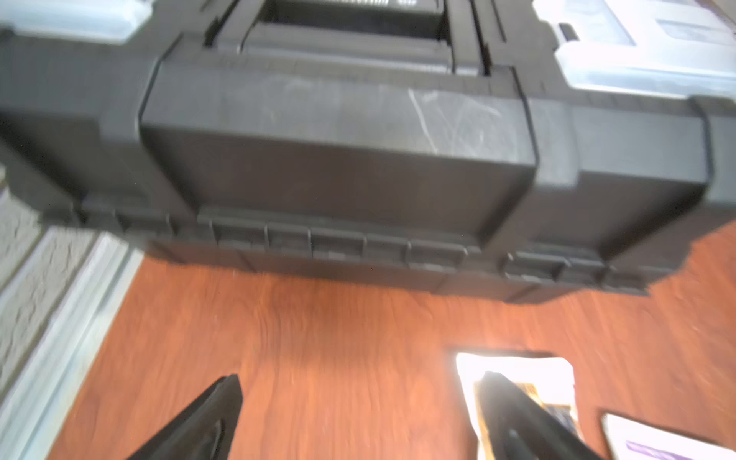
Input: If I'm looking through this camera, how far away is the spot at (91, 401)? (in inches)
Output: about 7.9 in
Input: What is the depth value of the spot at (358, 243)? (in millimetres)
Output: about 158 mm
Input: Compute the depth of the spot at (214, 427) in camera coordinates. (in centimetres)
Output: about 7.1 cm
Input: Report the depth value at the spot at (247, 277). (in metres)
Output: about 0.249 m
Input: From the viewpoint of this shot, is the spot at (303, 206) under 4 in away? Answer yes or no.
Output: no
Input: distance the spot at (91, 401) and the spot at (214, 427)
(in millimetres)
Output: about 227 mm
